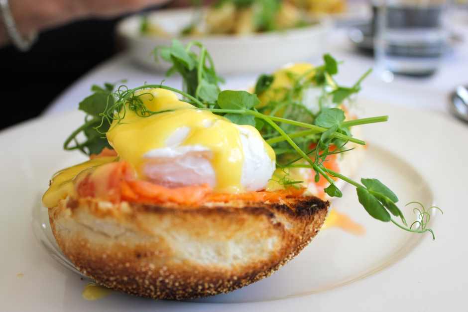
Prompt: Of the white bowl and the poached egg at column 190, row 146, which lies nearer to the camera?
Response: poached egg

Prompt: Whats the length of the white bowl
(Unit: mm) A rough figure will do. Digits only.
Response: 168

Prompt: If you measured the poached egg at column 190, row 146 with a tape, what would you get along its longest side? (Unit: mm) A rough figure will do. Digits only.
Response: 63

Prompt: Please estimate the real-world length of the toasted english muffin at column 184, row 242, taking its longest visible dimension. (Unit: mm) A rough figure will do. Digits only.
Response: 93

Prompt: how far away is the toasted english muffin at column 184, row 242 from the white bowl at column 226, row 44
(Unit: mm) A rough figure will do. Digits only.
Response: 318

